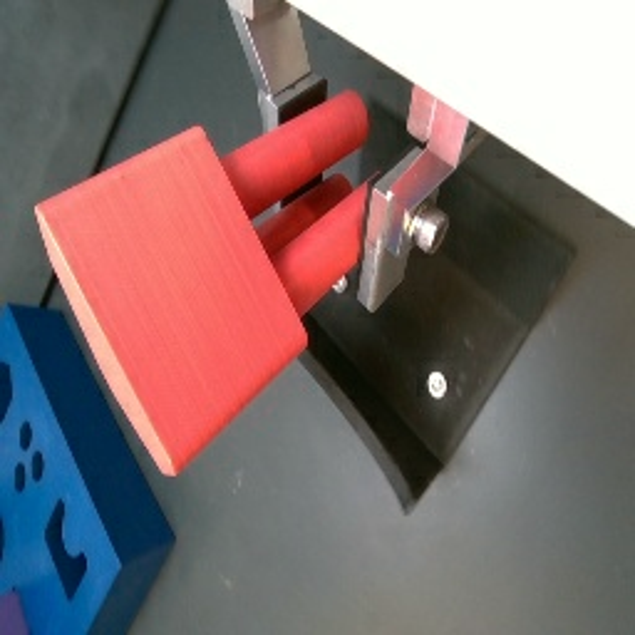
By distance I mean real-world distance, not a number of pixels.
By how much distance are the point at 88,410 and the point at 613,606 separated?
0.368 meters

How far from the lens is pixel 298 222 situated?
150 millimetres

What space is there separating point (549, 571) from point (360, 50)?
255 mm

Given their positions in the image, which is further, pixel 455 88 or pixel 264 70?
pixel 264 70

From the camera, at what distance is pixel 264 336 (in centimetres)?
10.2

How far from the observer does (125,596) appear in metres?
0.287

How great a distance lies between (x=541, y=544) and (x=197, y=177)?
20.5 cm

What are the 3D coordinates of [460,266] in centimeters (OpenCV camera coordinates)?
(8.3, -2.2, 21.4)

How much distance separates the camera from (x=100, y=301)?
8.6cm

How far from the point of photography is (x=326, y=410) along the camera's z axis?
0.829 ft

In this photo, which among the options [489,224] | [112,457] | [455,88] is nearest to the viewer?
[455,88]

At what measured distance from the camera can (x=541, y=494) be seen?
194 mm

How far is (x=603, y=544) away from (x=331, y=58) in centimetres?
26.6

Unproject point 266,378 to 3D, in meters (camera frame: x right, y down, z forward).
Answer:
(-0.011, 0.011, 0.101)

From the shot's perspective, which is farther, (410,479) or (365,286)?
(410,479)

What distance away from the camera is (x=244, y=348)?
99 millimetres

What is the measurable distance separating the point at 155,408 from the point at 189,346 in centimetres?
1.3

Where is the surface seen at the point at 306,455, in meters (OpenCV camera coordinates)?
(-0.002, 0.067, 0.257)

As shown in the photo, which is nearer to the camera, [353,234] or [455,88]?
[455,88]

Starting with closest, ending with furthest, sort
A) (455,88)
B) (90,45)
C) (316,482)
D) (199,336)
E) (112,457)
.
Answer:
(455,88) → (199,336) → (316,482) → (112,457) → (90,45)

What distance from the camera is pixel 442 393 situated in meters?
0.208

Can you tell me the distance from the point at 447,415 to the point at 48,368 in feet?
1.072

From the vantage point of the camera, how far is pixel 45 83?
0.349 m
